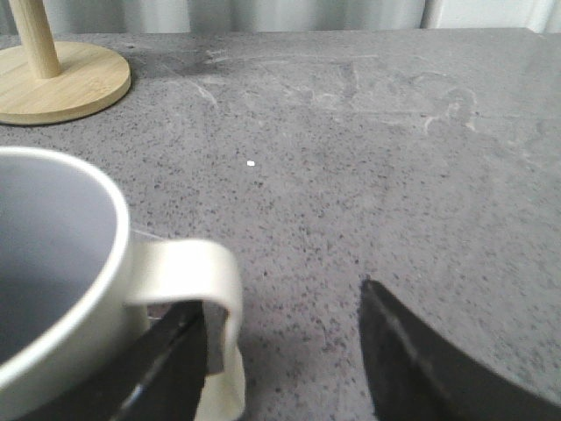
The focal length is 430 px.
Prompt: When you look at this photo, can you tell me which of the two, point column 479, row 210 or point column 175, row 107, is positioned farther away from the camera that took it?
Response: point column 175, row 107

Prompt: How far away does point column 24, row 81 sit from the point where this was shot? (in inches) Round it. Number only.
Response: 13

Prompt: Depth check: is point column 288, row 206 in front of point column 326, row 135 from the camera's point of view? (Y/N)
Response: Y

